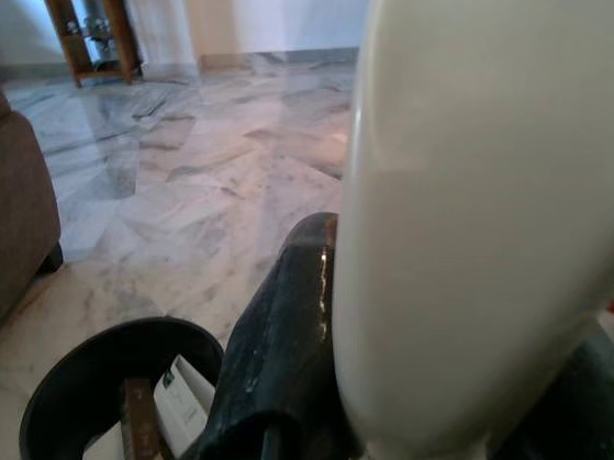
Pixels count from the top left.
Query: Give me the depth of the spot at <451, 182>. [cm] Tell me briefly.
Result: Close to 6.2 cm.
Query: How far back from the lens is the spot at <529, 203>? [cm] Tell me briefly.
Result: Around 6.0 cm.
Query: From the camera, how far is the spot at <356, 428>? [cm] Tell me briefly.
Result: I'd estimate 7.2 cm.
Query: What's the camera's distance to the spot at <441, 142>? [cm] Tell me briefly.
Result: Roughly 6.2 cm.
